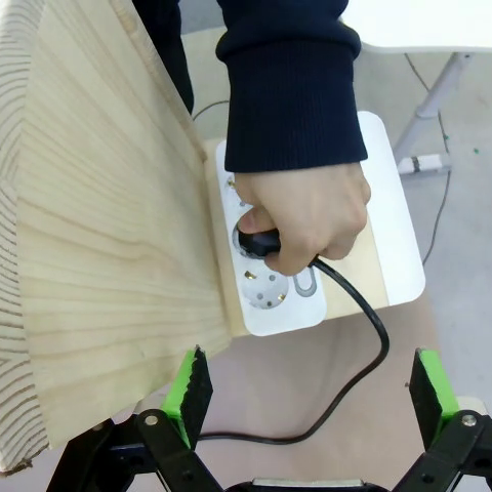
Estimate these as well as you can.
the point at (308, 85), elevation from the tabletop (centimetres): 22
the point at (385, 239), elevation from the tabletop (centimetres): 5
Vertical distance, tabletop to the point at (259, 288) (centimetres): 9
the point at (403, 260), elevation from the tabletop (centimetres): 5
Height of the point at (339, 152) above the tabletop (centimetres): 21
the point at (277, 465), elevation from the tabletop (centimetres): 0
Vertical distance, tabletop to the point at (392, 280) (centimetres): 5
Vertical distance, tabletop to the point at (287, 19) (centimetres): 24
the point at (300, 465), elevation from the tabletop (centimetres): 0
